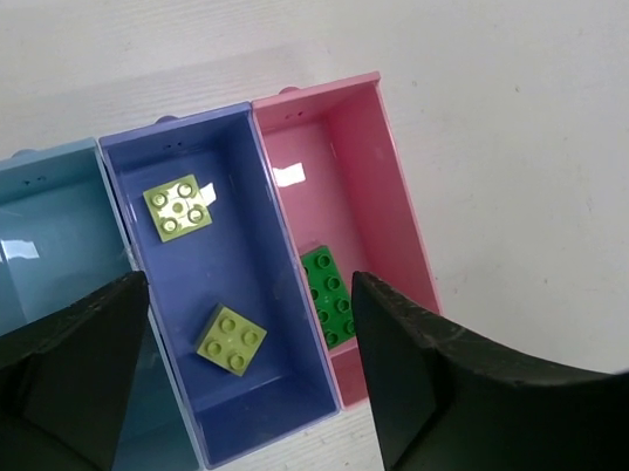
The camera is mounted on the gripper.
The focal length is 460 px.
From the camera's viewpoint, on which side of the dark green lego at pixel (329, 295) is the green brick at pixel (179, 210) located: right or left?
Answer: left
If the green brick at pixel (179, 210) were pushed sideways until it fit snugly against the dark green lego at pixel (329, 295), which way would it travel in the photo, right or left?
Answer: right
